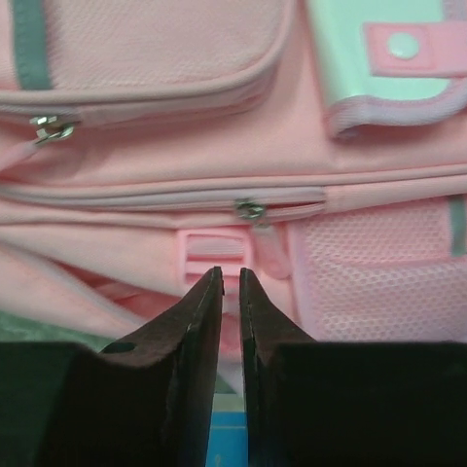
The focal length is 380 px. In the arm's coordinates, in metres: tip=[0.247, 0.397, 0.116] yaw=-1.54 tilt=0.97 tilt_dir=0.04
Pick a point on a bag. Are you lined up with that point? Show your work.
Bag: pixel (123, 146)
Going straight down, the gripper lands at: (233, 277)
Offset right in the picture ≈ -0.045 m
Offset up in the picture ≈ 0.053 m
Picture right, in the arm's axes = (cos(yaw), sin(yaw)) = (cos(-1.54), sin(-1.54)) = (0.031, -1.000)
Picture up, in the arm's axes = (-sin(yaw), cos(yaw)) = (1.000, 0.031)
Move = offset right × picture right + offset up × picture up = -0.045 × (0.031, -1.000) + 0.053 × (1.000, 0.031) = (0.052, 0.047) m
New position = tip + move = (0.247, 0.397) + (0.052, 0.047) = (0.299, 0.444) m
Length of the move = √(0.052² + 0.047²) = 0.070 m
Lined up (within 0.02 m)? 0.070 ≥ 0.02, so no
